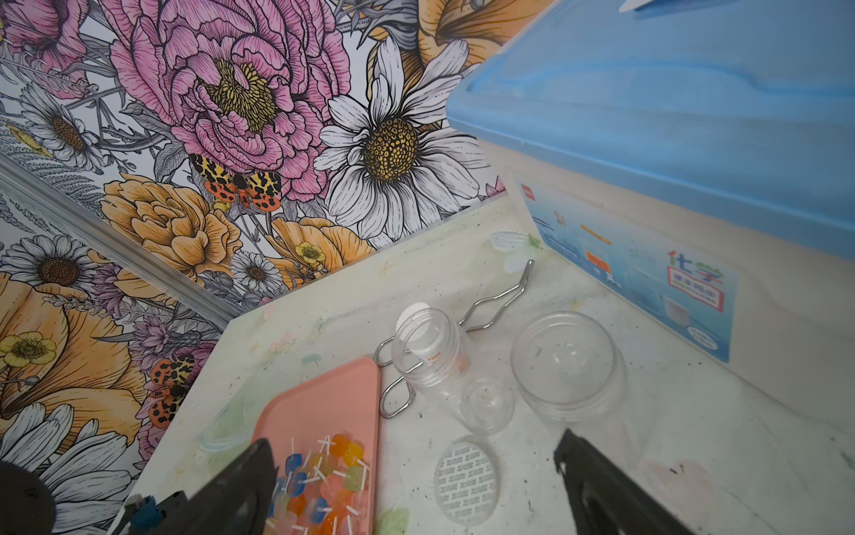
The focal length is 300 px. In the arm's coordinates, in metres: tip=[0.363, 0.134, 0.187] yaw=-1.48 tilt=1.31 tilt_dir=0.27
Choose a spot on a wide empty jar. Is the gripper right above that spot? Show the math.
Wide empty jar: pixel (568, 366)
Going straight down, the gripper lands at: (563, 534)
Error right in the image ≈ 0.046 m
Error up in the image ≈ 0.049 m
Image right, in the arm's axes = (cos(yaw), sin(yaw)) = (cos(-1.48), sin(-1.48)) = (0.091, -0.996)
Image up, in the arm's axes = (-sin(yaw), cos(yaw)) = (0.996, 0.091)
Move = error right · image right + error up · image up = 0.046 · (0.091, -0.996) + 0.049 · (0.996, 0.091) = (0.053, -0.041) m
Target = tip + move = (0.363, 0.134) + (0.053, -0.041) = (0.416, 0.093) m
Distance to move = √(0.053² + (-0.041)²) = 0.067 m
Lined up (within 0.02 m)? 0.067 ≥ 0.02, so no
